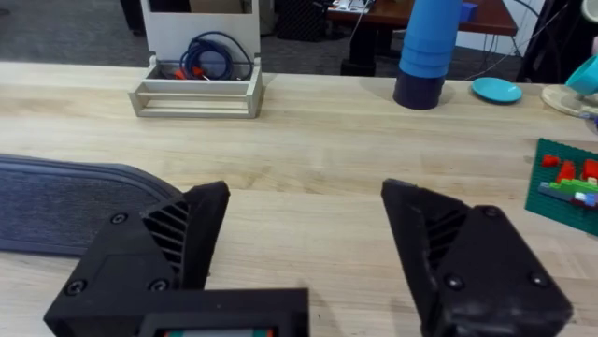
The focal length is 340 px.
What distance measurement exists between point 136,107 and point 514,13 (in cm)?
287.0

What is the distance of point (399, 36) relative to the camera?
275.7 centimetres

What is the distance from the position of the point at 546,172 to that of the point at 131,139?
1.802 ft

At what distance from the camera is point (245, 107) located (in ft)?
1.73

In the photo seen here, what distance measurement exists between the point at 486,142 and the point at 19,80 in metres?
0.79

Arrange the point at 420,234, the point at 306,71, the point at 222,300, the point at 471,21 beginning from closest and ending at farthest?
the point at 222,300 < the point at 420,234 < the point at 471,21 < the point at 306,71

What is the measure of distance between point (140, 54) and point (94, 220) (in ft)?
9.83

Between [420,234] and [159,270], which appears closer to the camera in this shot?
[159,270]

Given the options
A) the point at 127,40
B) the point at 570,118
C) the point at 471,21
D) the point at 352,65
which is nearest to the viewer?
the point at 570,118

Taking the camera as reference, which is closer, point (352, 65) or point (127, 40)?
point (352, 65)

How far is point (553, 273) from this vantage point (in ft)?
1.06

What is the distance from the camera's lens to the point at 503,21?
46.43 inches

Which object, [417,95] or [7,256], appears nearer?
[7,256]

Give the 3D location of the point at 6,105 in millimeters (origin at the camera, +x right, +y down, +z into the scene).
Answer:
(-474, -93, 545)

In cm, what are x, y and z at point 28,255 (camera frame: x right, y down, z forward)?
(-26.7, 8.9, 33.2)

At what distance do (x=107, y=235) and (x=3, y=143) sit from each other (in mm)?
481

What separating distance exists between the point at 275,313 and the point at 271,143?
39.0 cm

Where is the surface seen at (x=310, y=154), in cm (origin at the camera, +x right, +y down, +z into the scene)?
(1.0, -1.1, 45.5)

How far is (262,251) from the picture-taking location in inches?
13.30

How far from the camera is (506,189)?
0.41m

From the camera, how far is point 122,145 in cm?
46.8

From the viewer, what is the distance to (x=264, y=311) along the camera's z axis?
93mm

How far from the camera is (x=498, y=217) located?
13.4 cm
